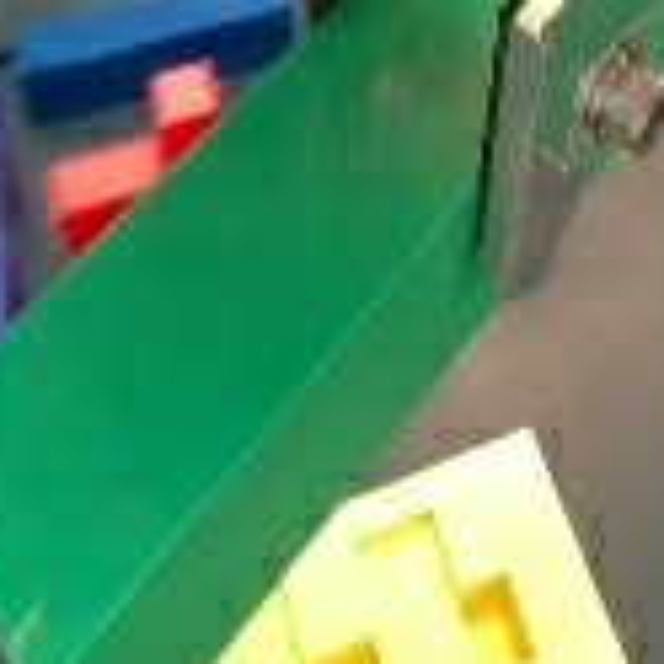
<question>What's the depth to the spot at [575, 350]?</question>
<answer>49.3 cm</answer>
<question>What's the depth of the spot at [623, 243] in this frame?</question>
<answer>52.8 cm</answer>
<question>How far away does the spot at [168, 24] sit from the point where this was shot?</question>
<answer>57.0 cm</answer>
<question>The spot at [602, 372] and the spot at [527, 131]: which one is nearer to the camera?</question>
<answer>The spot at [527, 131]</answer>
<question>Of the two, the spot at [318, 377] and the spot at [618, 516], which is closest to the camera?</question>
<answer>The spot at [318, 377]</answer>
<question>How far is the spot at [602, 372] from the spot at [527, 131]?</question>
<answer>39.1 cm</answer>
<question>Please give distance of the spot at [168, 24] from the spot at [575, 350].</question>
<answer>31.4 cm</answer>
